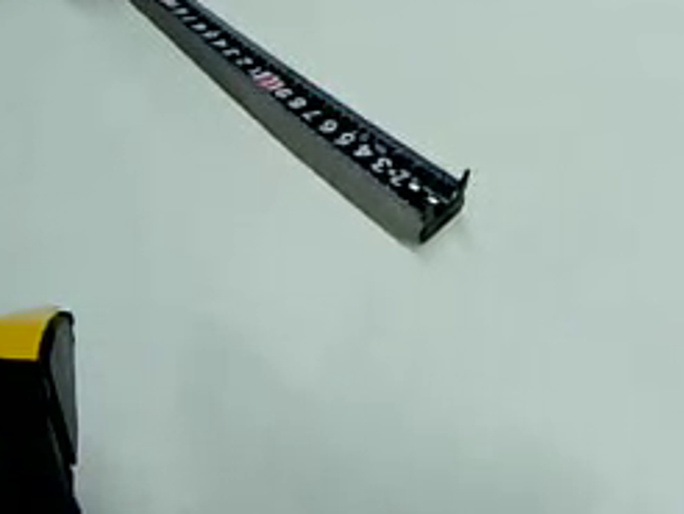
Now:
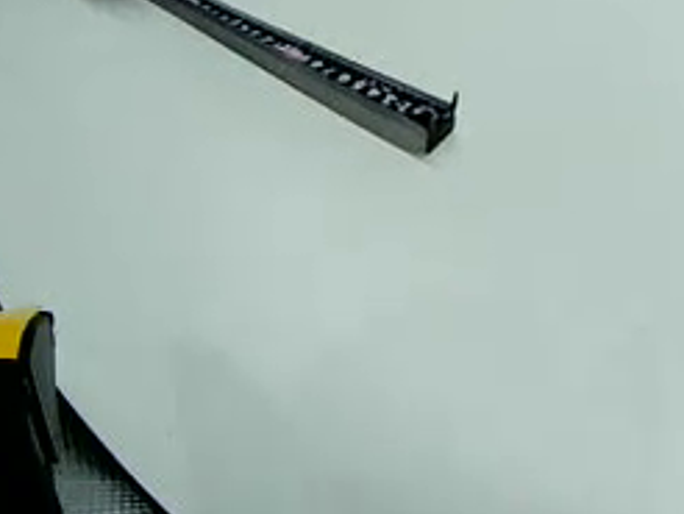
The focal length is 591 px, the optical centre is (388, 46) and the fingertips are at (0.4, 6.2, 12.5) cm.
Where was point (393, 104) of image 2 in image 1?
[385, 171]
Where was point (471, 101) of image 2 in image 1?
[484, 174]
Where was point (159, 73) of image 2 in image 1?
[125, 87]
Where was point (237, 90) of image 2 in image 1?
[207, 120]
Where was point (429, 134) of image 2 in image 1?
[425, 221]
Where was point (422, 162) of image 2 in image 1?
[414, 252]
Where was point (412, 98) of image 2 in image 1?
[412, 166]
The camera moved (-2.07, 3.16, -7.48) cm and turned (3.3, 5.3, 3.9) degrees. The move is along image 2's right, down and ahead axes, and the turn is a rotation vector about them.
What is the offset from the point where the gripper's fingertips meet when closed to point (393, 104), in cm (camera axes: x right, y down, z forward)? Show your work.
Match in image 1: (385, 171)
Lens distortion: small
Corrected for the turn = (385, 171) rotated by (-3.3, -5.3, -3.9) degrees = (340, 209)
Shift in y = 209 - 104 = 105 px
Pixels from centre = 209 - 46 = 163 px
Depth = (focal length * move down - pixels from centre * move ahead) / shift = (591 * 3.16 - 163 * (-7.48)) / 105 = (1867.56 - (-1219.24)) / 105 = 3086.8 / 105 = 29.4 cm
Right of the camera = (x - centre x) * depth / focal length = (393 - 388) * 29.4 / 591 = 0.2 cm
Down from the camera = (y - centre y) * depth / focal length = (104 - 46) * 29.4 / 591 = 2.9 cm
From the fingertips = (right, down, depth) - fingertips = (0.2, 2.9, 29.4) - (0.4, 6.2, 12.5) = (-0.2, -3.3, 16.9) cm
Between the fingers? no
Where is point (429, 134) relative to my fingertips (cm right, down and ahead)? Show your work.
Match in image 1: (425, 221)
Lens distortion: small
Corrected for the turn = (425, 221) rotated by (-3.3, -5.3, -3.9) degrees = (384, 257)
Shift in y = 257 - 134 = 123 px
Pixels from centre = 257 - 46 = 211 px
Depth = (focal length * move down - pixels from centre * move ahead) / shift = (591 * 3.16 - 211 * (-7.48)) / 123 = (1867.56 - (-1578.28)) / 123 = 3445.84 / 123 = 28.0 cm
Right of the camera = (x - centre x) * depth / focal length = (429 - 388) * 28.0 / 591 = 1.9 cm
Down from the camera = (y - centre y) * depth / focal length = (134 - 46) * 28.0 / 591 = 4.2 cm
From the fingertips = (right, down, depth) - fingertips = (1.9, 4.2, 28.0) - (0.4, 6.2, 12.5) = (1.5, -2.0, 15.5) cm
Between the fingers? no
